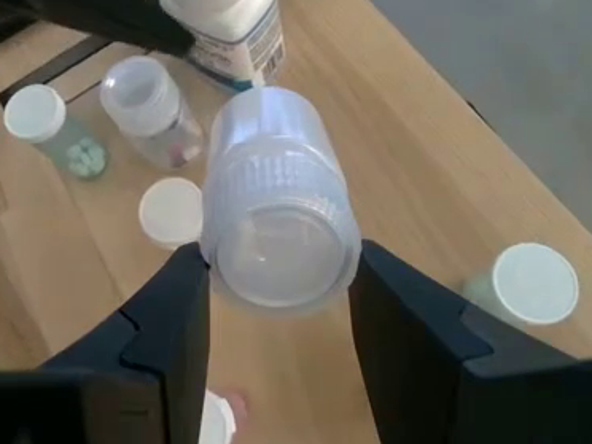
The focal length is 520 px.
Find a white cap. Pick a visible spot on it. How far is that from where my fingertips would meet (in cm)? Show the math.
Where the fingertips would meet: pixel (281, 265), depth ≈ 10.9 cm
White cap: pixel (35, 109), depth ≈ 22.7 cm
Ahead = object depth − fingertip depth = 22.7 − 10.9 = 11.8 cm
Right of the fingertips ≈ -9.7 cm
Down from the fingertips ≈ -4.9 cm
Distance = √(ahead² + right² + down²) = √(11.8² + (-9.7)² + (-4.9)²) = 16.0 cm
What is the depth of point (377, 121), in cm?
26.6
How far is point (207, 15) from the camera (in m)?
0.224
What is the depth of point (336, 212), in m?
0.096
